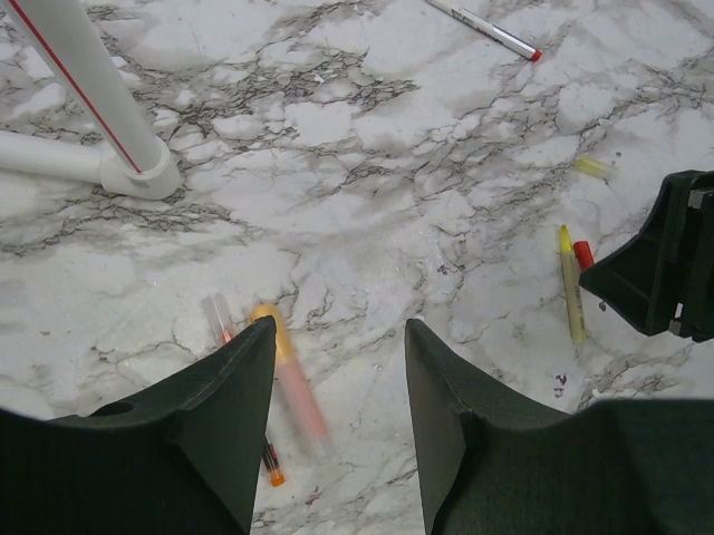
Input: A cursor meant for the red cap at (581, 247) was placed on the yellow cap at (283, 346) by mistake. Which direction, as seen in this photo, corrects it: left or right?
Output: Right
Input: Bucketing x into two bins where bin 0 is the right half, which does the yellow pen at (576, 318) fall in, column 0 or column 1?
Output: Column 0
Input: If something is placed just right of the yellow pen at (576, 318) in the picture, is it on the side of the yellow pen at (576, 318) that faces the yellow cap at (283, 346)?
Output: No
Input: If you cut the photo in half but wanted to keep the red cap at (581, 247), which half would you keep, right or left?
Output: Right
